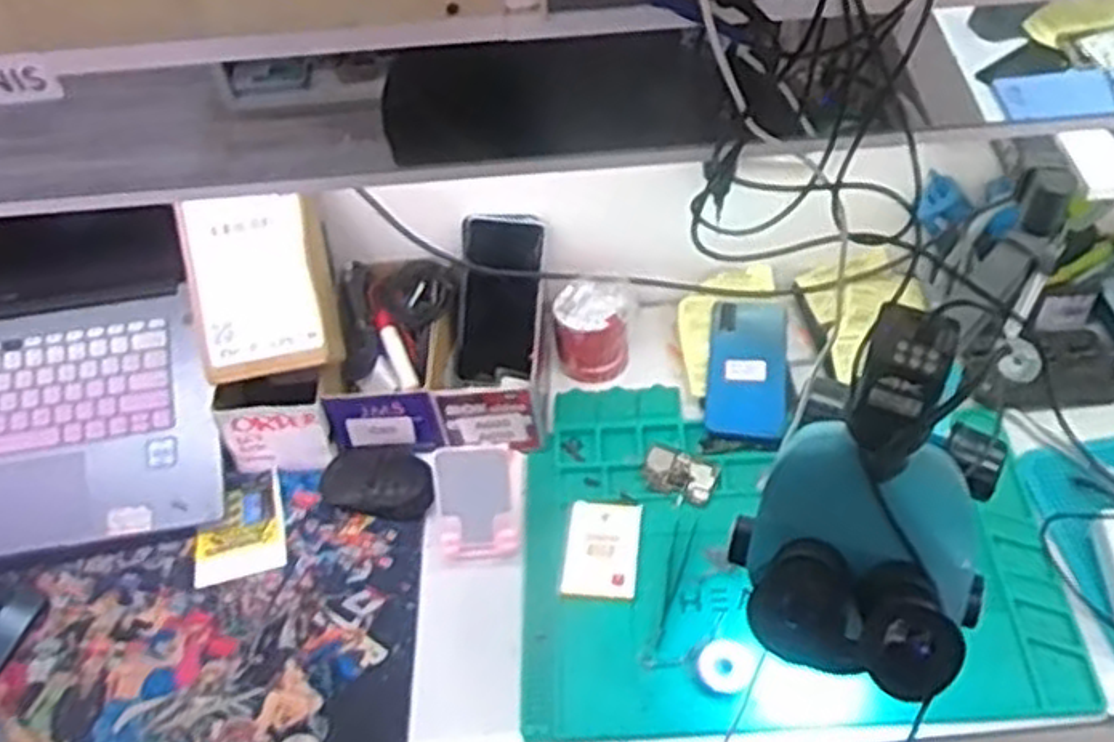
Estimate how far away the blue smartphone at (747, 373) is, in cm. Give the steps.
Opposite edges: (759, 300), (744, 444)
Real size parallel to the image plane ~ 14.5 cm
Size in pixels = sqrt((759 - 744)**2 + (444 - 300)**2) = 145 px
Focal length ~ 1020 px
Distance from the camera = focal length * real size / size in pixels = 1020 * 14.5 / 145 = 102.0 cm
